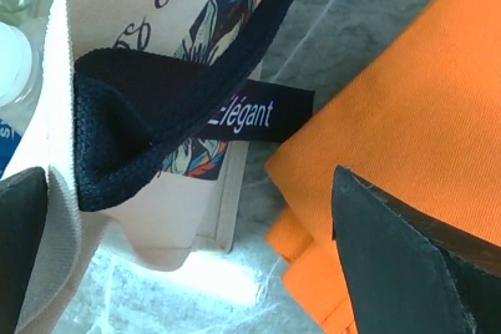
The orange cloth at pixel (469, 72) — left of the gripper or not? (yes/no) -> No
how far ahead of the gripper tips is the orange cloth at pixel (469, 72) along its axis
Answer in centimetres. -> ~10.4 centimetres
